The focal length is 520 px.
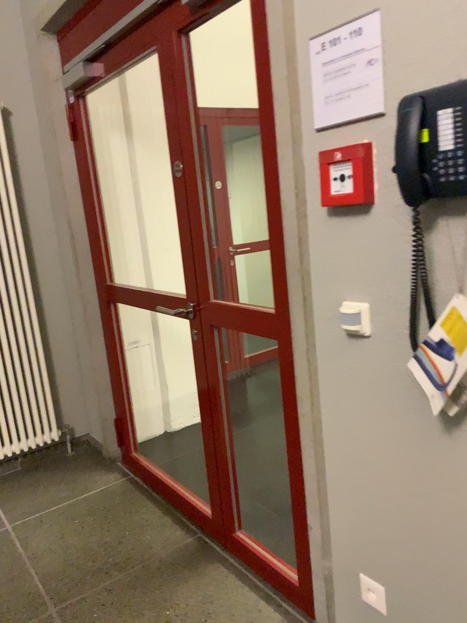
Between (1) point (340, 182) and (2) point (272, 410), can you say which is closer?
(1) point (340, 182)

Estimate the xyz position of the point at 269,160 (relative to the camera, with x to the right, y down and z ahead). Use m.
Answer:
(0.11, -0.44, 1.50)

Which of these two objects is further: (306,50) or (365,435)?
(365,435)

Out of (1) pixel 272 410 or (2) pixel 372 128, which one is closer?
(2) pixel 372 128

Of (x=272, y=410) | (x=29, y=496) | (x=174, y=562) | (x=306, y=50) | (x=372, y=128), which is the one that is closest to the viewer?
(x=372, y=128)

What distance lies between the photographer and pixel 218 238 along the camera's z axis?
1997mm

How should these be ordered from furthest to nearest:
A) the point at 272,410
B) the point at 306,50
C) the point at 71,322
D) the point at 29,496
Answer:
the point at 272,410 → the point at 71,322 → the point at 29,496 → the point at 306,50

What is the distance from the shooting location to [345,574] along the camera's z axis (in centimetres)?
153

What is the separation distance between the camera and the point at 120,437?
297cm

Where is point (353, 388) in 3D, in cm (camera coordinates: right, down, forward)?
(31, 20, 137)

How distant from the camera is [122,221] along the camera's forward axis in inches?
123

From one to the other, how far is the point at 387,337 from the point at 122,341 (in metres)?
2.20

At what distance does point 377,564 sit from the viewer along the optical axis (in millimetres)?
1421

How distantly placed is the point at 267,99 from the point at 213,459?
145 centimetres

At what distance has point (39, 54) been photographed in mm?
2792

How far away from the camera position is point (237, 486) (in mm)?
2708

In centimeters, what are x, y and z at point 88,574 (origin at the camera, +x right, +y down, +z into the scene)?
(-60, 108, 214)

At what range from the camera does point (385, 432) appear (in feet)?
4.29

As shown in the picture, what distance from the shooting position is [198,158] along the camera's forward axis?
1.93 metres

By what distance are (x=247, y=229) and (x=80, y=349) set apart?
1.90 metres

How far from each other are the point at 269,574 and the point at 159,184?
224cm

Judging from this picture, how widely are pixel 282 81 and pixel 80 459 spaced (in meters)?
2.59

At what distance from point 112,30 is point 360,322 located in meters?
1.64
